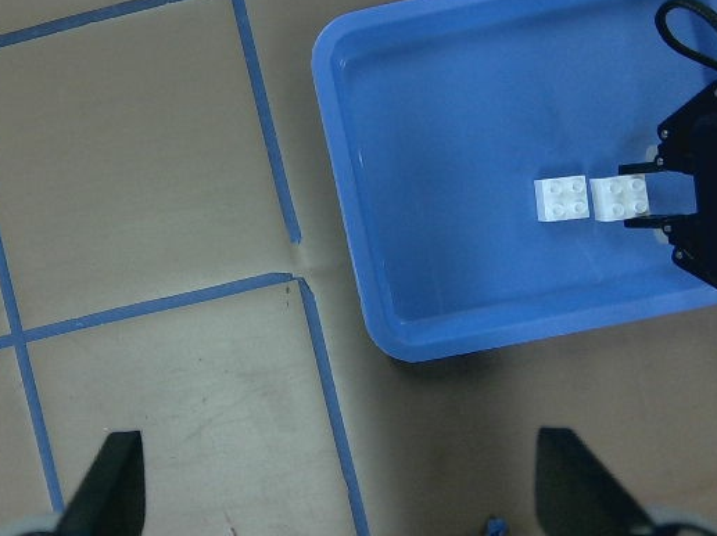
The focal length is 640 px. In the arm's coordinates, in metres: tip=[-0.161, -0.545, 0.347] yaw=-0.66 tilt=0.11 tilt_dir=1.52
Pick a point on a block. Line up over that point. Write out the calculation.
Block: pixel (562, 200)
Going straight down, the gripper lands at: (338, 272)
Offset right in the picture ≈ 0.167 m
Offset up in the picture ≈ 0.057 m
Picture right, in the arm's axes = (cos(yaw), sin(yaw)) = (cos(-0.66), sin(-0.66)) = (0.790, -0.613)
Picture up, in the arm's axes = (-sin(yaw), cos(yaw)) = (0.613, 0.790)
Move = offset right · picture right + offset up · picture up = 0.167 · (0.790, -0.613) + 0.057 · (0.613, 0.790) = (0.167, -0.057) m
New position = tip + move = (-0.161, -0.545) + (0.167, -0.057) = (0.006, -0.602) m
Length of the move = √(0.167² + (-0.057)²) = 0.176 m
Already lined up (within 0.02 m)? 0.176 ≥ 0.02, so no
